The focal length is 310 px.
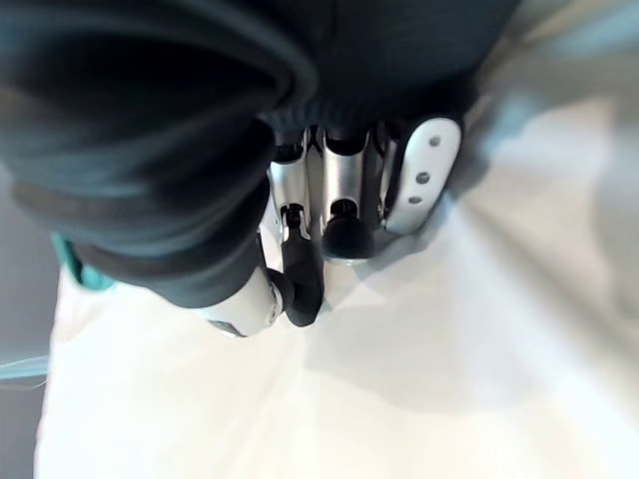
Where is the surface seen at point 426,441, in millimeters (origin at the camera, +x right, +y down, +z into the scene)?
(46, 71, 120)

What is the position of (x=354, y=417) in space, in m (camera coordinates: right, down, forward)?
(0.022, 0.072, 0.140)

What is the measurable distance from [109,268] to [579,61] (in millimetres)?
148

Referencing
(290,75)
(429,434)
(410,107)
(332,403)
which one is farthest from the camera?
(332,403)

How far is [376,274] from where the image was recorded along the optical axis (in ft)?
0.499

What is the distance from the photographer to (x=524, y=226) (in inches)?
4.41

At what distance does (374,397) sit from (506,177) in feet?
0.338

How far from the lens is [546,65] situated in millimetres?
103

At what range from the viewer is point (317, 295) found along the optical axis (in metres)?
0.149

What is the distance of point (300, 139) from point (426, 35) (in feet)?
0.205

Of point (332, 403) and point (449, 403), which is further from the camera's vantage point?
point (332, 403)

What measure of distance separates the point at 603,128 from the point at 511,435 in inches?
4.13

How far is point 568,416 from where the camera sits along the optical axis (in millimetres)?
97

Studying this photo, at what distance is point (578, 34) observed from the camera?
0.097 meters

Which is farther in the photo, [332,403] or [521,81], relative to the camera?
[332,403]

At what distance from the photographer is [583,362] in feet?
0.318

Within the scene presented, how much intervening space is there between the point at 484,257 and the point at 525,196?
0.082 ft

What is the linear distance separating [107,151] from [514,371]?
0.133 metres

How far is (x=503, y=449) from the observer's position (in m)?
0.105

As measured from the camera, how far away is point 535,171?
0.109 m

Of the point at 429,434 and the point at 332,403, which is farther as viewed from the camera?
the point at 332,403

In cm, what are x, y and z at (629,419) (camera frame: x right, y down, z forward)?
(9.2, 4.7, 8.7)

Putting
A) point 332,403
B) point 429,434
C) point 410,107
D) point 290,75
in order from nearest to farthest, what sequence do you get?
point 290,75
point 410,107
point 429,434
point 332,403
